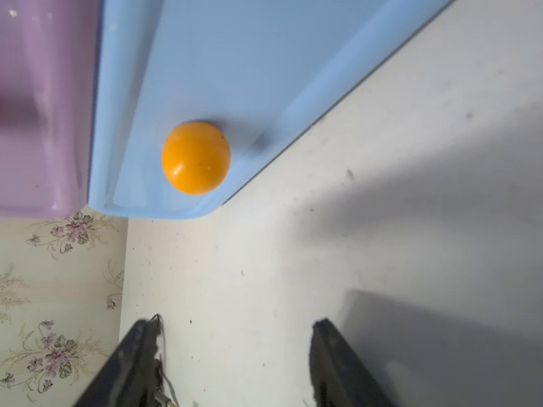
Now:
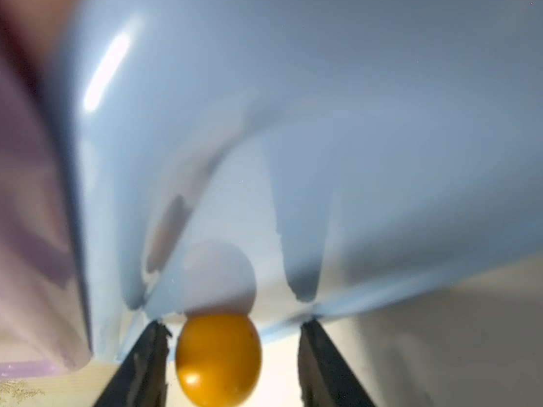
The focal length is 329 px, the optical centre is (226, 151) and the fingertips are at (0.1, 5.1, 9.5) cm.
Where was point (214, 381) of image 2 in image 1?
[192, 163]
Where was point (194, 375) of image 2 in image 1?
[178, 165]
